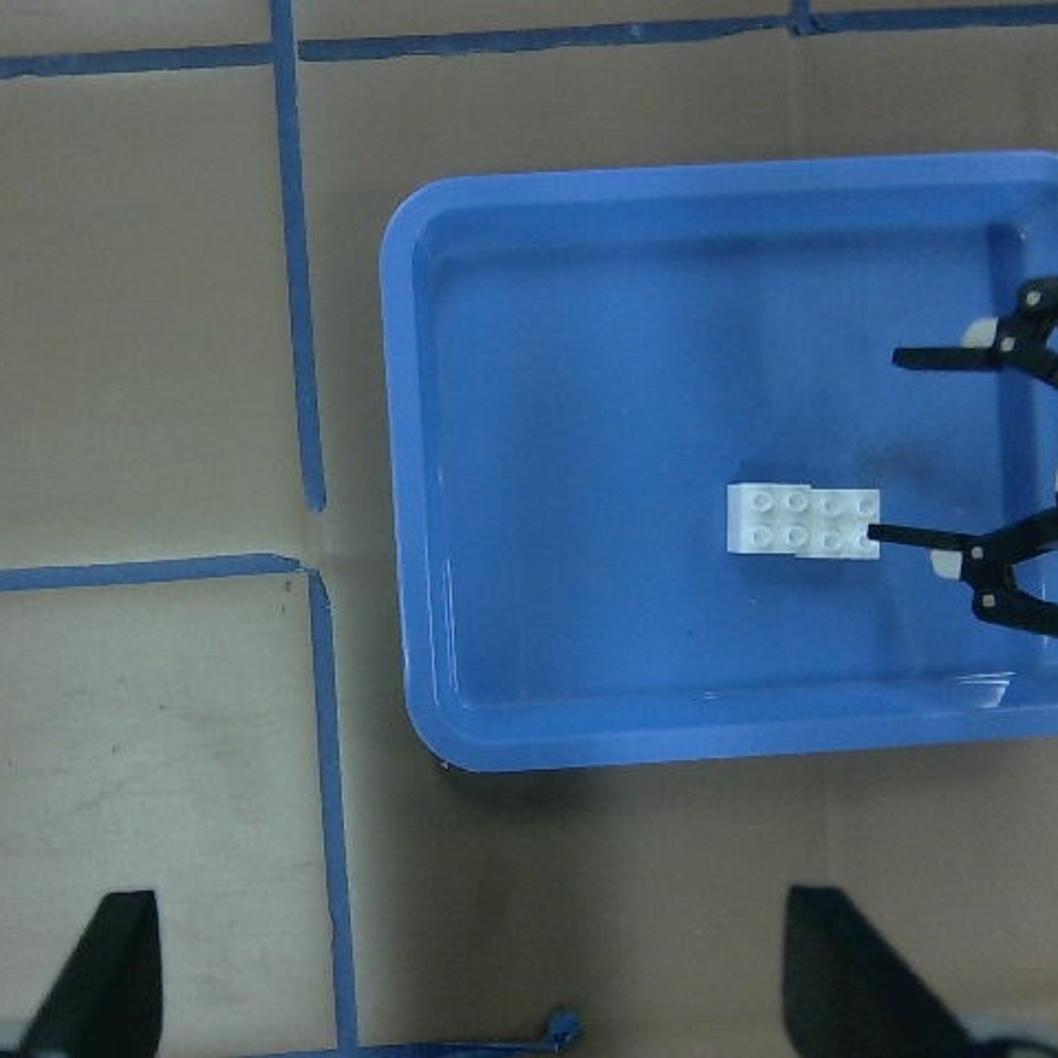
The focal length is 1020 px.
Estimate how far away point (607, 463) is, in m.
0.49
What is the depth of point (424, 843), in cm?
49.2
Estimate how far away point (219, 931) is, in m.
0.49
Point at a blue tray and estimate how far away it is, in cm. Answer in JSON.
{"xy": [620, 342], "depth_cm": 49.0}
